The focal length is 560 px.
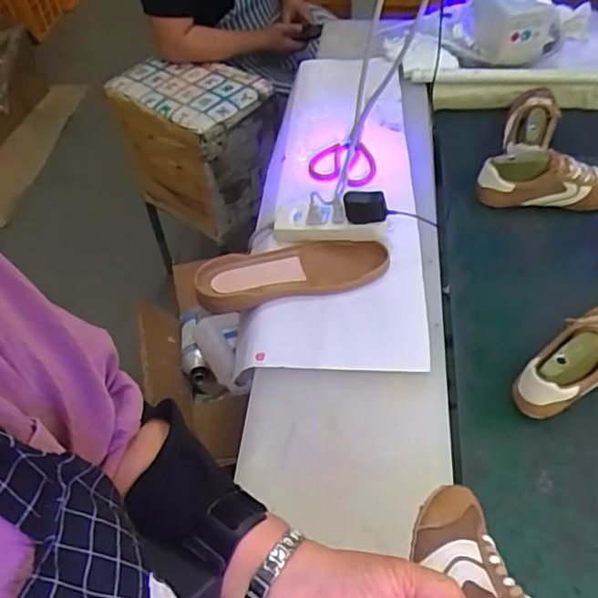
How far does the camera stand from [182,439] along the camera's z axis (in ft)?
1.30

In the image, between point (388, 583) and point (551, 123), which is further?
point (551, 123)

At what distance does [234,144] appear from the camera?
4.497 ft

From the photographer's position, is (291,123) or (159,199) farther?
(159,199)

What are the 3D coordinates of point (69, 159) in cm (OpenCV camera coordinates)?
(-74.5, -45.2, 180.7)

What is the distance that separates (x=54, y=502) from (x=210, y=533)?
149 mm

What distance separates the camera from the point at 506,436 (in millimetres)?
694

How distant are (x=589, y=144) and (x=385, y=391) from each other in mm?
754

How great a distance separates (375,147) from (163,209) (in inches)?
32.54

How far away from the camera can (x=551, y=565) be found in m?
0.59

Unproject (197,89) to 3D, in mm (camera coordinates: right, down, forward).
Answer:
(-249, -512, 1361)

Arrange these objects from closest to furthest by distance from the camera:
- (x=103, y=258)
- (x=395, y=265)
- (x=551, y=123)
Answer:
(x=395, y=265), (x=551, y=123), (x=103, y=258)

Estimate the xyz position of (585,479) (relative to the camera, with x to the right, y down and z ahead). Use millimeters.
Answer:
(334, 210, 649)

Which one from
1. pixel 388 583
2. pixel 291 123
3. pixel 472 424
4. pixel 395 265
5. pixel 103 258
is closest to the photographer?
pixel 388 583

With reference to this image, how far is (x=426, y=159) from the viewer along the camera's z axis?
3.621 ft

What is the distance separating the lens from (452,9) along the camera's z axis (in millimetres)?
1219

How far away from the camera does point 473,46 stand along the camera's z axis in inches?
44.59

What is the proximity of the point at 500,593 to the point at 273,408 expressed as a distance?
0.38 meters

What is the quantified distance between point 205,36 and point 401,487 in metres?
1.24

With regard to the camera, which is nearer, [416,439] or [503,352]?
[416,439]

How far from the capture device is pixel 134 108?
1370 millimetres

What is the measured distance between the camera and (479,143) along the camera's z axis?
3.516 feet

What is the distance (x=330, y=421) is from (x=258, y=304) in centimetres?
19.6
